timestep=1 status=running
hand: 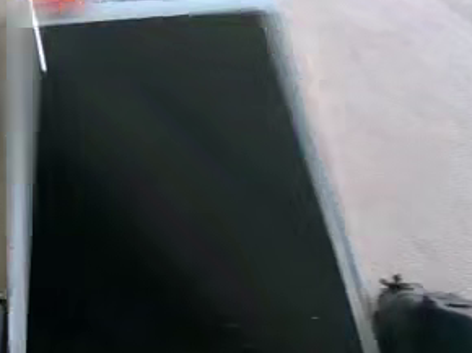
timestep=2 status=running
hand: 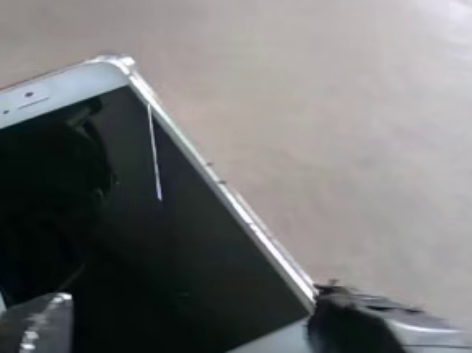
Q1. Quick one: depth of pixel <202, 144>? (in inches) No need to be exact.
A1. around 6 inches

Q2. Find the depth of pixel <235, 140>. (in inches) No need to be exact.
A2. around 6 inches

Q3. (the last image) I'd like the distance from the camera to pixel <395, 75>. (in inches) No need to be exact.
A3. around 7 inches

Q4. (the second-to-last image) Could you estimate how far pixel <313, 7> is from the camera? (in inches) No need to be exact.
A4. around 6 inches

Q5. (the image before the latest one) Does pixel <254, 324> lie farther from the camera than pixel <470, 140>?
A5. no

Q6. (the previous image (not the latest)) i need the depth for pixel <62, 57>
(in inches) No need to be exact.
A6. around 5 inches

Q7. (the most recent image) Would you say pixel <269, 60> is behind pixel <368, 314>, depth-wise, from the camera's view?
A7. yes

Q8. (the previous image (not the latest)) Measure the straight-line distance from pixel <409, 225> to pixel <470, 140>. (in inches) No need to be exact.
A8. around 1 inch

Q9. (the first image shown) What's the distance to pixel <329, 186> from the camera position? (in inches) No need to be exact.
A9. around 4 inches

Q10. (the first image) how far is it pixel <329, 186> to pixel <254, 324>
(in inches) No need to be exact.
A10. around 1 inch

